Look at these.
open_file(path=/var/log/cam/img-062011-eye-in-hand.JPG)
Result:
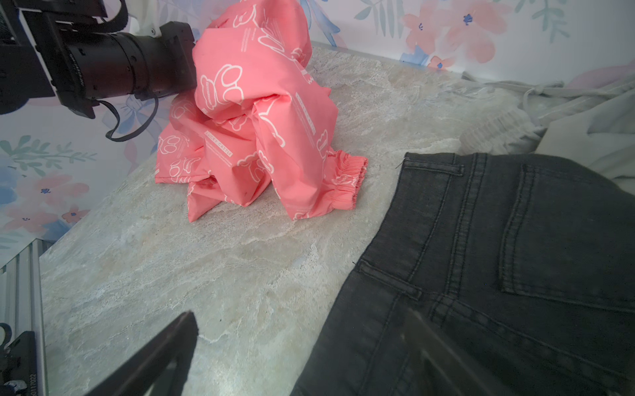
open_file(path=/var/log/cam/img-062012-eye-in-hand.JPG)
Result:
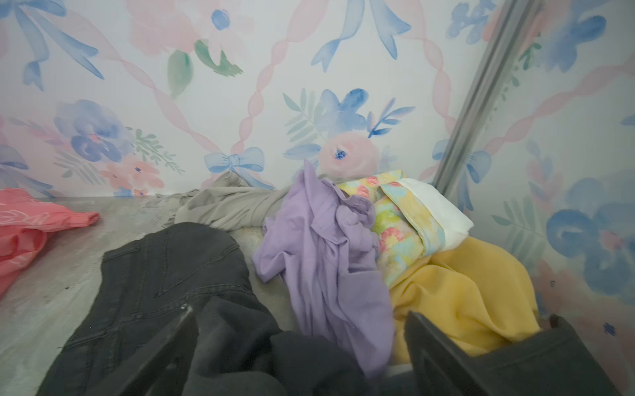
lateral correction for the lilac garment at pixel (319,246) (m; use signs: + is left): -0.030
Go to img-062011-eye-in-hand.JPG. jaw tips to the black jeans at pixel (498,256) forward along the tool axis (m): 0.094
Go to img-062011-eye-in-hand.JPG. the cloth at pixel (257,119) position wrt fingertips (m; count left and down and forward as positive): 0.039, -0.054, 0.159
